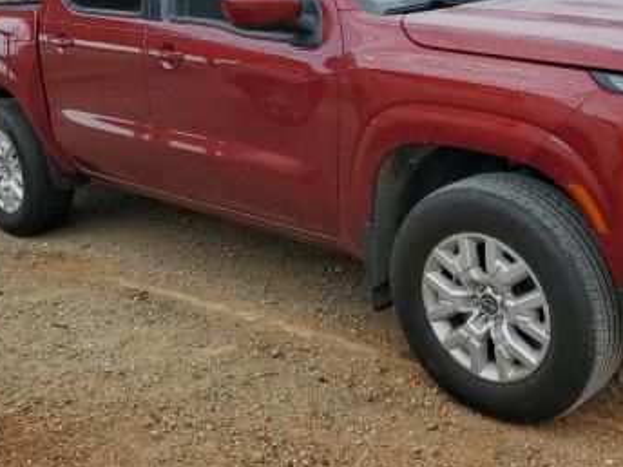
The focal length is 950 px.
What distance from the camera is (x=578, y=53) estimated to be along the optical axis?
2770 mm

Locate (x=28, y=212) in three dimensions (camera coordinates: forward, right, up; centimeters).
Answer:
(546, -158, 12)

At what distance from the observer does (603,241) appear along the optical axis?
276cm

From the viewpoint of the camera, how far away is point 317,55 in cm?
350

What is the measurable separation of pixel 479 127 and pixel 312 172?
86 cm

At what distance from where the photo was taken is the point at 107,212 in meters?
6.00

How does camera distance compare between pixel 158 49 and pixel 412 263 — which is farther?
pixel 158 49

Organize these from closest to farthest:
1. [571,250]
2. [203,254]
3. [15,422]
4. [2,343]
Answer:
[571,250]
[15,422]
[2,343]
[203,254]

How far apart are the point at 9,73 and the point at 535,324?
3.45 meters

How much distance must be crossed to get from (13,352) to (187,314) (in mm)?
728

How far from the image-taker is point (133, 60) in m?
4.38

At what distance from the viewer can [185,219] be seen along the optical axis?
571cm

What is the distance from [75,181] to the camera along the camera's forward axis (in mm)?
5384

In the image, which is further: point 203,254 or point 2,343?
point 203,254

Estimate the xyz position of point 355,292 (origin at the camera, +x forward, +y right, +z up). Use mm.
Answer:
(4412, 206, -268)

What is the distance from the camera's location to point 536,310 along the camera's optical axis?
2955 millimetres

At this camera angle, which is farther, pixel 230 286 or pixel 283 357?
pixel 230 286

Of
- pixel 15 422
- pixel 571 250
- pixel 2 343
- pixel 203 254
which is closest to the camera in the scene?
pixel 571 250

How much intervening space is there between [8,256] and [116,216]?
77cm

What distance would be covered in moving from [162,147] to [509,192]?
1.96 m

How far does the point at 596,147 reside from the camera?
269cm

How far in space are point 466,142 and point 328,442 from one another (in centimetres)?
107

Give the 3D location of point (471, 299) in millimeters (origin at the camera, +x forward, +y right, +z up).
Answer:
(3115, 525, -216)
